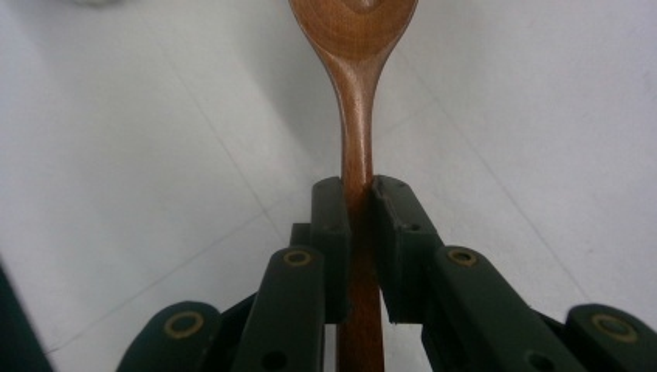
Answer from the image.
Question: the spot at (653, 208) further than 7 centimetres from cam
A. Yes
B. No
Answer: A

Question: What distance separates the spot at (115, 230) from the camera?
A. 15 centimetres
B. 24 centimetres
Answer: A

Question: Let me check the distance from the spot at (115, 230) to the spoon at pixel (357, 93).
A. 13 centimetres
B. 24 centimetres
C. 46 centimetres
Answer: A

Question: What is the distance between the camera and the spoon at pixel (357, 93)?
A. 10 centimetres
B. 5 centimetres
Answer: A

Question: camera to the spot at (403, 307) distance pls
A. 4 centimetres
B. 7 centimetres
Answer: B

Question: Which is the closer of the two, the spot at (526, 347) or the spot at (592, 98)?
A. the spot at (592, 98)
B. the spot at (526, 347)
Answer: B

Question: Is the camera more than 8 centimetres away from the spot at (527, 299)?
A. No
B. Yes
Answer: B

